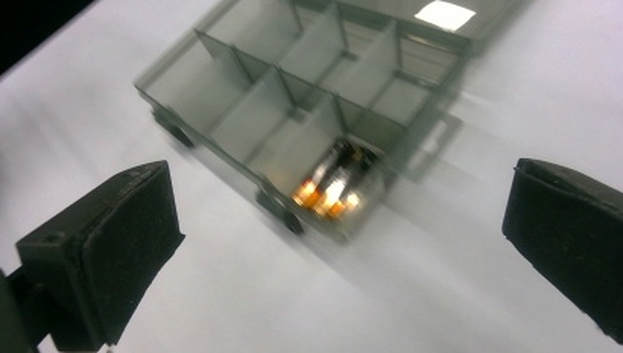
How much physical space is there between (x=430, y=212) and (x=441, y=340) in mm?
64

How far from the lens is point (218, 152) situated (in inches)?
7.71

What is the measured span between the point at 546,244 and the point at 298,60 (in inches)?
7.36

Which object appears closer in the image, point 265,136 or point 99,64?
point 265,136

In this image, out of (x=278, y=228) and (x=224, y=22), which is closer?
(x=278, y=228)

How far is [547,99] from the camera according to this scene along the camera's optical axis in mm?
193

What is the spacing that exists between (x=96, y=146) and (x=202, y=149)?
115mm

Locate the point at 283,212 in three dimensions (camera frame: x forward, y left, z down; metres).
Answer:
(0.172, 0.015, 0.019)

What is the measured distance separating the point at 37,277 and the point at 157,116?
200mm

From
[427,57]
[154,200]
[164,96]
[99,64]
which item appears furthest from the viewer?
[99,64]

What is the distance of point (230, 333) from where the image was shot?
181mm

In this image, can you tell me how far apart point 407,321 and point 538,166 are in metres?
0.110

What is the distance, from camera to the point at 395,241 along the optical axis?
180 millimetres

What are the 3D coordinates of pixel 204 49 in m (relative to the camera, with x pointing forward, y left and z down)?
(0.270, 0.087, -0.104)

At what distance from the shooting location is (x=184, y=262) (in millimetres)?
212

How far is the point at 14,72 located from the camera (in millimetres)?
408

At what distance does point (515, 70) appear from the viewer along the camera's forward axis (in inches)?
8.22

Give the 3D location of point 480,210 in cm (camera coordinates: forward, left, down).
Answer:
(17.5, -9.1, 1.8)

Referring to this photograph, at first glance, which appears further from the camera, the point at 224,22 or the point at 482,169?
the point at 224,22

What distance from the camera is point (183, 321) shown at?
192 millimetres

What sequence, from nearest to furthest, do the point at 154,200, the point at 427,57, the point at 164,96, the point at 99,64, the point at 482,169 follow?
the point at 154,200
the point at 482,169
the point at 427,57
the point at 164,96
the point at 99,64

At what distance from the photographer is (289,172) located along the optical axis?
0.628 ft

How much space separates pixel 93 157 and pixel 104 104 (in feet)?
0.211
